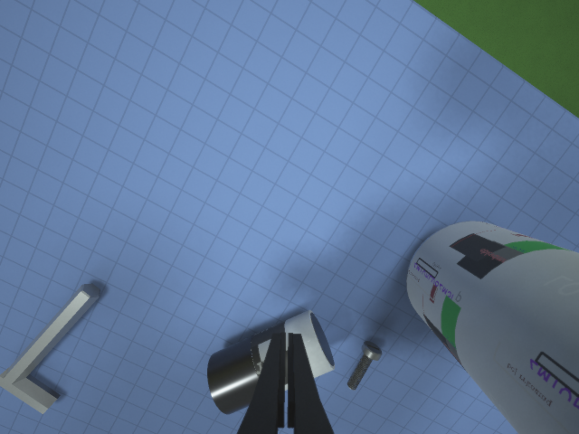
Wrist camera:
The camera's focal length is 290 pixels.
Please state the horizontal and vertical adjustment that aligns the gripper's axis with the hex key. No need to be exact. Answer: left: 11 centimeters, down: 2 centimeters
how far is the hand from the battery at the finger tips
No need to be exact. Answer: about 2 centimeters
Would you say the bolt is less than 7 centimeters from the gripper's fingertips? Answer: yes
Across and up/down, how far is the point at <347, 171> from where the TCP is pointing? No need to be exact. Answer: right: 3 centimeters, up: 6 centimeters
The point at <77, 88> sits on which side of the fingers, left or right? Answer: left
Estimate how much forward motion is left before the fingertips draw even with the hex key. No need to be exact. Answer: about 2 centimeters
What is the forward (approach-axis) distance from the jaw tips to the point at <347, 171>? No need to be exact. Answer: about 3 centimeters
